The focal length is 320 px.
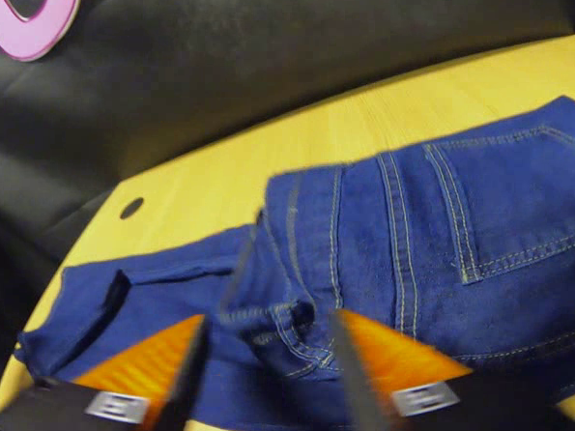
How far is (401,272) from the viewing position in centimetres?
16.3

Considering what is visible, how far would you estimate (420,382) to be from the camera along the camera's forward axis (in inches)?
3.04

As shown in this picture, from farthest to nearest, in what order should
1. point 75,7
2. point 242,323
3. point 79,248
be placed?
point 79,248 > point 75,7 > point 242,323

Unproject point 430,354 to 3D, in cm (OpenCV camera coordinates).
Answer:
(5.3, 5.9, 9.5)

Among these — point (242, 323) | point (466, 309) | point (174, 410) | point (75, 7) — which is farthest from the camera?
point (75, 7)

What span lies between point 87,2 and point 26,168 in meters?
0.47

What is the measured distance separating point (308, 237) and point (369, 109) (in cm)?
26.7

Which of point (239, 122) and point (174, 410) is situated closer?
point (174, 410)

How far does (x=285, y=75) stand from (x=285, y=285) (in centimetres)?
35.4

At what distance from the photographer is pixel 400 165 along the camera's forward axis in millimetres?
216

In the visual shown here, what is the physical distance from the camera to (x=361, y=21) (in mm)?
337

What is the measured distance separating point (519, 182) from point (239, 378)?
0.22 m

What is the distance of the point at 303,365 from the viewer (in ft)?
0.51

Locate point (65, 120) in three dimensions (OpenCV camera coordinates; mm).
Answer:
(-431, -201, 458)

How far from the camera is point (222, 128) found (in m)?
0.49

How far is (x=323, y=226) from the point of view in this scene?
20.5 cm

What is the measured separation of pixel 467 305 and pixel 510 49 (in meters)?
0.47

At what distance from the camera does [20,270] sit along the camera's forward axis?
0.66 meters

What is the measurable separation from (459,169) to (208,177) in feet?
1.16

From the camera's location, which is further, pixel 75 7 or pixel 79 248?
pixel 79 248

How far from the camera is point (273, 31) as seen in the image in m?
0.35

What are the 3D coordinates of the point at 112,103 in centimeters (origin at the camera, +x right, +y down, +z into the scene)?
(-30.4, -21.6, 44.1)

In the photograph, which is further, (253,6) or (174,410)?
(253,6)
